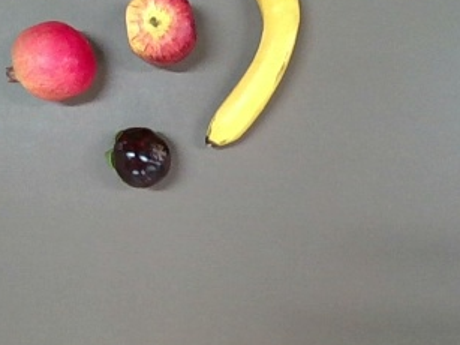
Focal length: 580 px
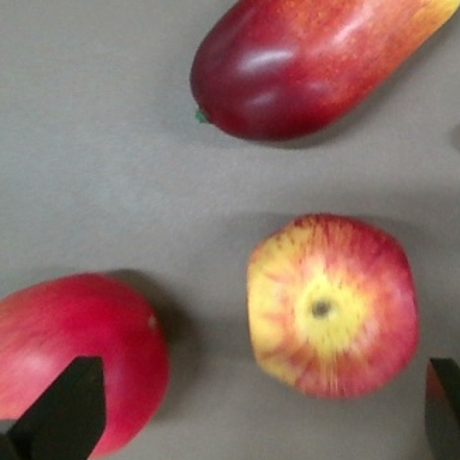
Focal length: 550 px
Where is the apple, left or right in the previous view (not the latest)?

Left

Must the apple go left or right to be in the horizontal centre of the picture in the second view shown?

Left

